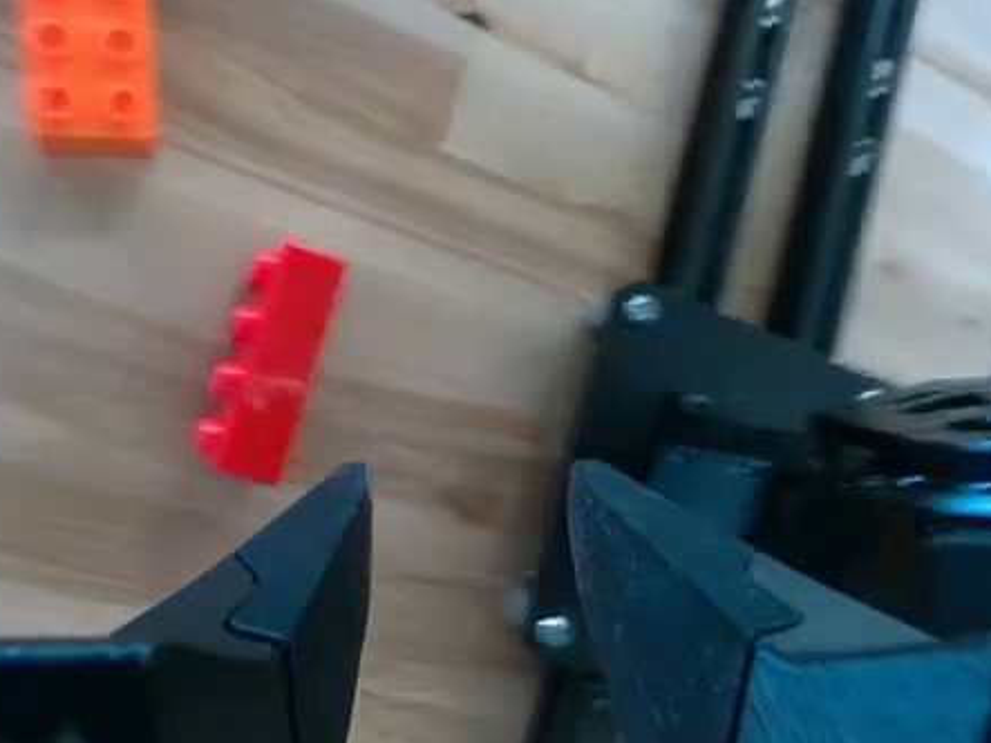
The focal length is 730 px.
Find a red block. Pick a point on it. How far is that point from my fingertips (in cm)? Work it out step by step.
Where the fingertips would meet: pixel (480, 491), depth ≈ 10.9 cm
Red block: pixel (285, 316), depth ≈ 19.7 cm
Ahead = object depth − fingertip depth = 19.7 − 10.9 = 8.8 cm
Right of the fingertips ≈ -4.4 cm
Down from the fingertips ≈ -3.2 cm
Straight-line distance = √(ahead² + right² + down²) = √(8.8² + (-4.4)² + (-3.2)²) = 10.3 cm
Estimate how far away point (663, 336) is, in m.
0.240
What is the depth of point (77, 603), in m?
0.211
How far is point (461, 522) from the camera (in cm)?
24.8
